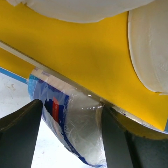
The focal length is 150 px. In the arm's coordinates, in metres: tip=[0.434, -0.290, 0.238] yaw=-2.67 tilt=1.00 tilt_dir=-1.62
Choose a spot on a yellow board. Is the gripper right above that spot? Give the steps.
Yellow board: at (67, 59)
Where the gripper would land: (69, 103)
Error right in the image: about -0.039 m
Error up in the image: about 0.036 m
Image right, in the arm's axes = (cos(yaw), sin(yaw)) = (cos(-2.67), sin(-2.67)) = (-0.891, -0.454)
Image up, in the arm's axes = (-sin(yaw), cos(yaw)) = (0.454, -0.891)
Move = error right * image right + error up * image up = -0.039 * (-0.891, -0.454) + 0.036 * (0.454, -0.891) = (0.051, -0.014) m
Target = tip + move = (0.434, -0.290) + (0.051, -0.014) = (0.485, -0.304) m
Length of the move = sqrt(0.051^2 + (-0.014)^2) = 0.053 m
Lined up (within 0.02 m)? 0.053 >= 0.02, so no
